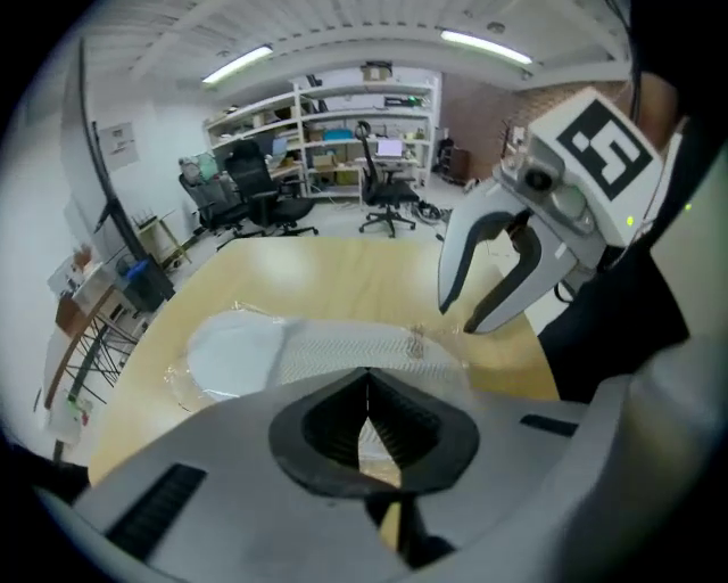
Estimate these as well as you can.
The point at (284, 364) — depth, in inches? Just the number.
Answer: 5
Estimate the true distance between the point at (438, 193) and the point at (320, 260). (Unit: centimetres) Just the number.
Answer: 378
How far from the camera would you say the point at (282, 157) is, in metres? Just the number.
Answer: 1.82
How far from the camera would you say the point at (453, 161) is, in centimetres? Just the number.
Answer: 339
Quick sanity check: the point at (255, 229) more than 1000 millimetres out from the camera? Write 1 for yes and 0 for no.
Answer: 1
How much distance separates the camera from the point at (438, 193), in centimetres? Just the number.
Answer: 317
